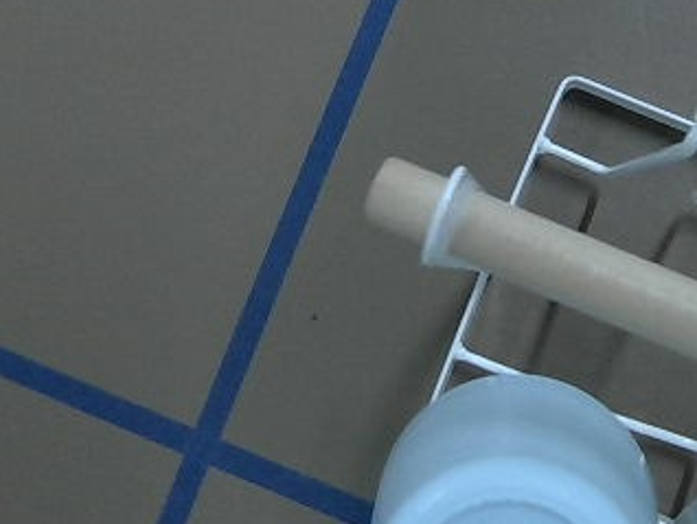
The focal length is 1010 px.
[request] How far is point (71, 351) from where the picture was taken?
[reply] 39.0 centimeters
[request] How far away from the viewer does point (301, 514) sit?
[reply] 36.9 centimeters
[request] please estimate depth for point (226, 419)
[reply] 37.6 centimeters
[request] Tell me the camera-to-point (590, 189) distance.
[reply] 35.0 centimeters
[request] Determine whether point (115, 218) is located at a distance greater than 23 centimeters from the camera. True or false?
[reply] True
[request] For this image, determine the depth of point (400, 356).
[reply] 36.4 centimeters
